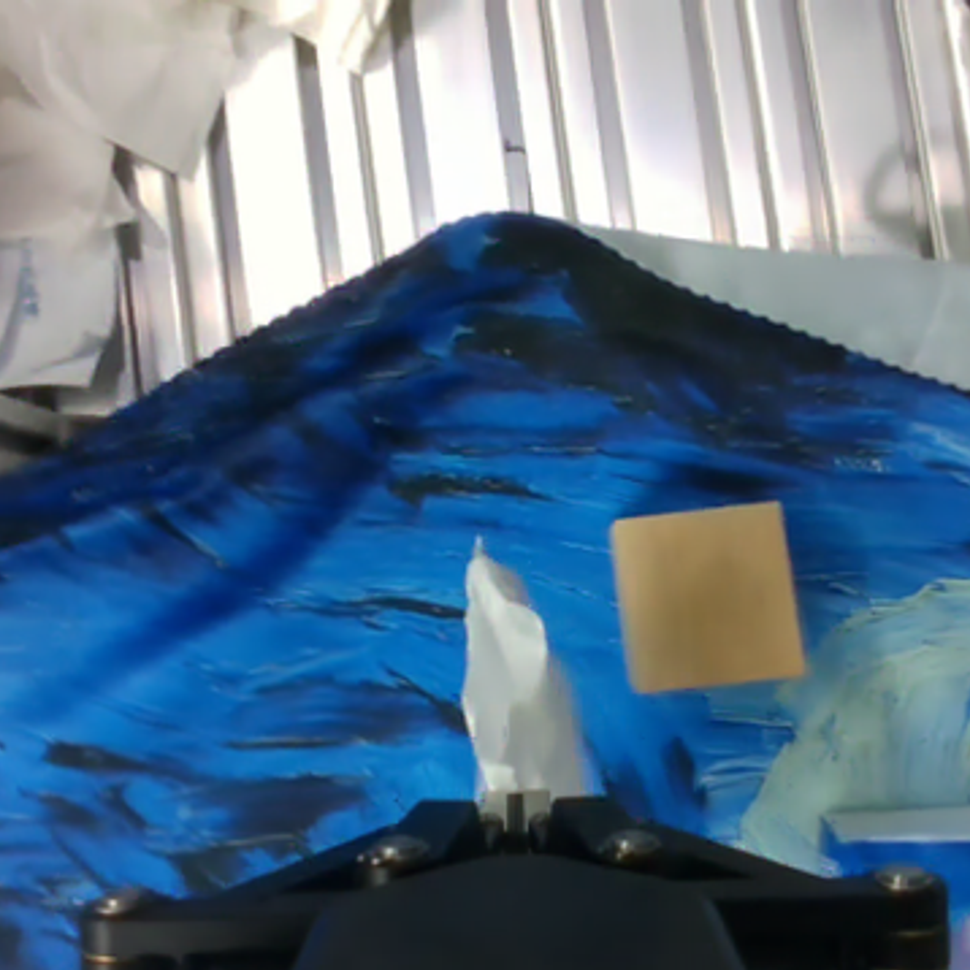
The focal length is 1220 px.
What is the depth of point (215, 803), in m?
0.462
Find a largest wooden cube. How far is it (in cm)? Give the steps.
Location: (708, 597)
Edges: (697, 509), (718, 687)
Size in the image = √((718 − 697)² + (687 − 509)²) = 179 px
Physical size ≈ 6.0 cm
Depth = focal length × physical size ÷ size in the image = 1220 × 6.0 ÷ 179 = 40.9 cm
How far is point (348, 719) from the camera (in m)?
0.465
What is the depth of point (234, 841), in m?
0.461
